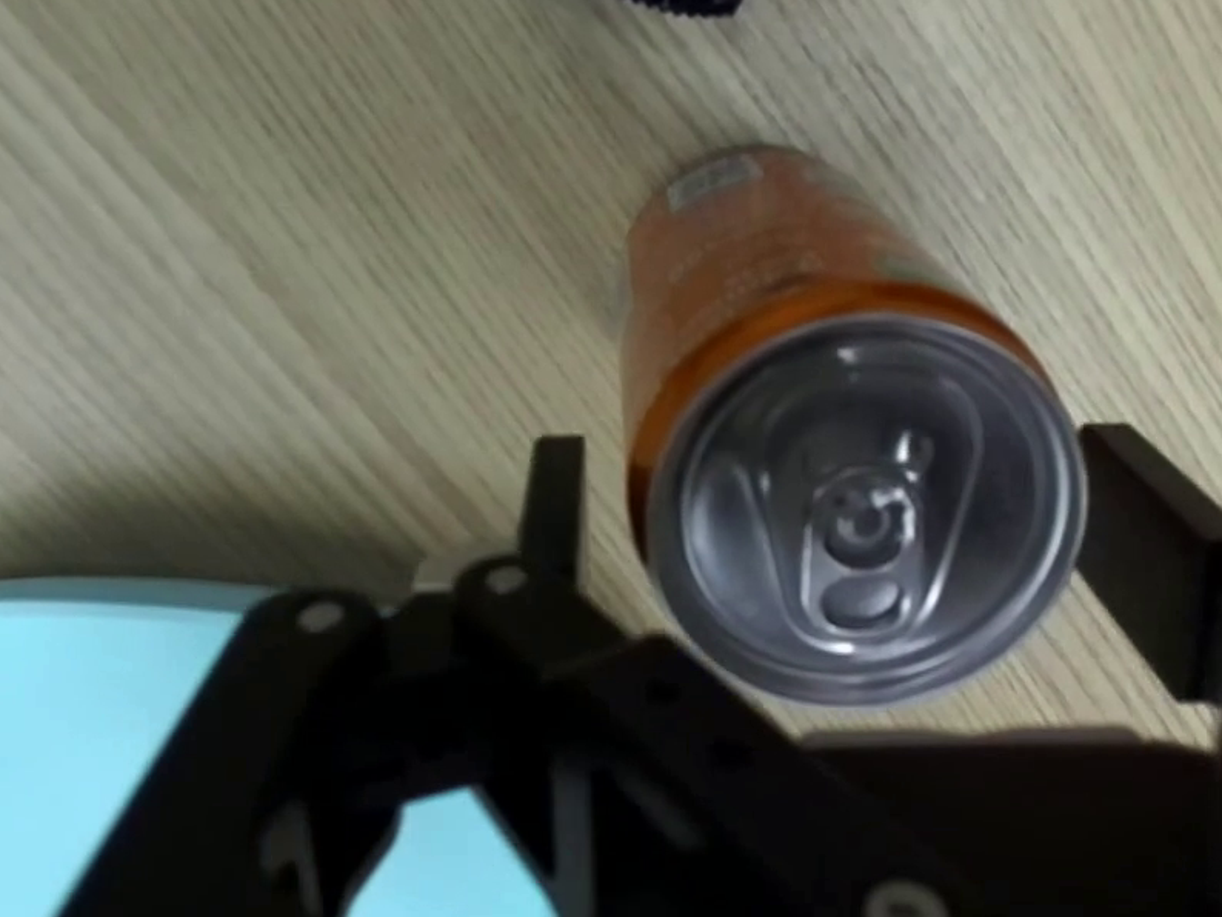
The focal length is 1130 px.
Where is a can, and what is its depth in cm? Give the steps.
Pixel: (858, 488)
Edge pixels: (664, 603), (961, 284)
Size in pixels = sqrt((961 - 664)^2 + (603 - 284)^2) = 436 px
Physical size: about 5.4 cm
Distance = focal length * physical size / size in pixels = 1130 * 5.4 / 436 = 14.0 cm
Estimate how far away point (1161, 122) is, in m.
0.223
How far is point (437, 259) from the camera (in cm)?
22.8
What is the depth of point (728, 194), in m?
0.188
